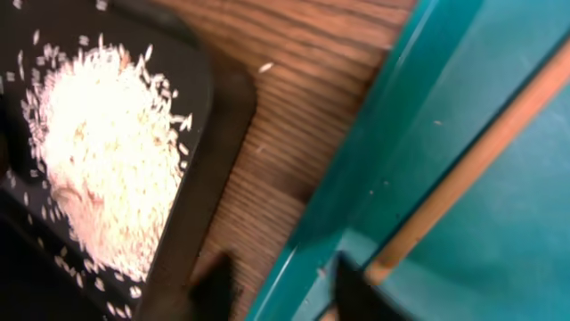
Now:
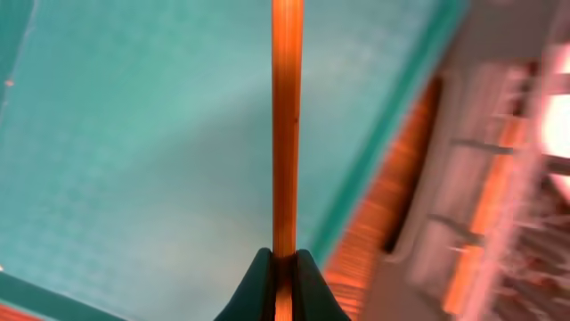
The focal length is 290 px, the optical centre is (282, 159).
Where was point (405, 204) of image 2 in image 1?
out of view
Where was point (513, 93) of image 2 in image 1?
out of view
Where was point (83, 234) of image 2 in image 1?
out of view
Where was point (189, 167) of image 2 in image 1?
out of view
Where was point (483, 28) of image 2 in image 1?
out of view
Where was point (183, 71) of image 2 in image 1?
out of view
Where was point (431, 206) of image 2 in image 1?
out of view
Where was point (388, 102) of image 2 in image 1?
out of view
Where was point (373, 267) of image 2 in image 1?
out of view
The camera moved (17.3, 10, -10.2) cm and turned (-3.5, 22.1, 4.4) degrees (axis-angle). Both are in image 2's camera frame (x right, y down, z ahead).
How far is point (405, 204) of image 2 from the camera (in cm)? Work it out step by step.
In image 1: out of view, so can't triangulate
Estimated depth ≈ 24.0 cm
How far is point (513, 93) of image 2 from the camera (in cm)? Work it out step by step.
In image 1: out of view, so can't triangulate
Estimated depth ≈ 19.8 cm
